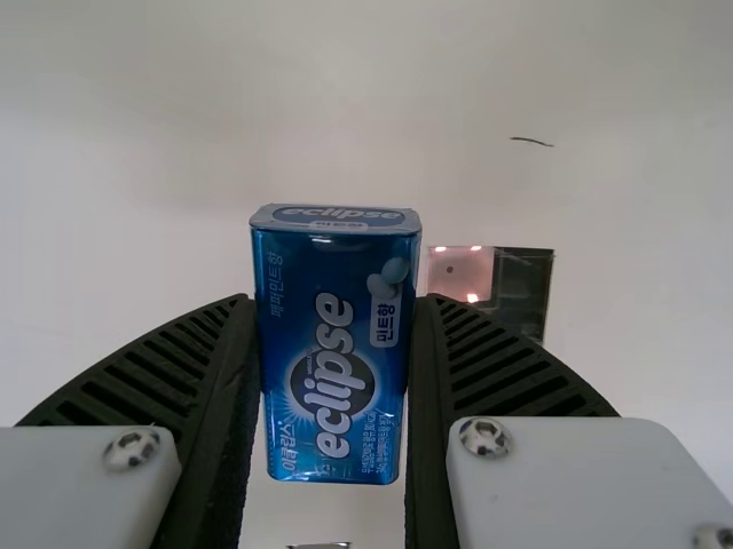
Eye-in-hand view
**Question:** Depth check: is the spot at pixel [278, 500] in front of the spot at pixel [128, 270] from the camera's point of view?
(a) No
(b) Yes
**Answer:** (a) No

**Question:** depth of the spot at pixel [121, 177]
(a) 8.5 inches
(b) 4.9 inches
**Answer:** (a) 8.5 inches

**Question:** Depth estimate for the spot at pixel [723, 168], please.
(a) 18.6 inches
(b) 9.6 inches
**Answer:** (b) 9.6 inches

**Question:** What's the depth of the spot at pixel [101, 129] in this frame?
(a) 18.0 inches
(b) 8.2 inches
**Answer:** (b) 8.2 inches

